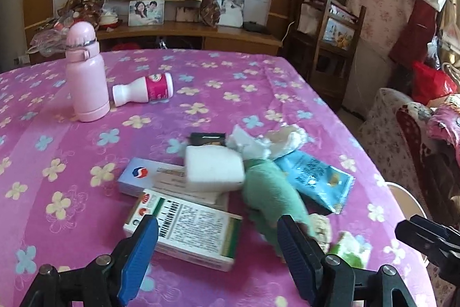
If the image is read out row by row starting from the top, is the pink flask located at <85, 73> reached before the white sponge block located at <213, 167>?
Answer: yes
If y counts upward from the bottom of the image, does min(y of the pink flask located at <85, 73>, y of the white sponge block located at <213, 167>) equal the y of the pink flask located at <85, 73>?
Answer: no
If the aim is to nudge the white-and-pink bottle located at <156, 86> so it ends up nearer the pink flask located at <85, 73>, should the gripper contact the white-and-pink bottle located at <156, 86> on its right or left side from the camera's perspective?
Answer: right
Suppose this photo were printed on window glass so it reads correctly from indoors. Seen from outdoors, is the white-and-pink bottle located at <156, 86> to the left or right of the pink flask located at <85, 73>?
Answer: left
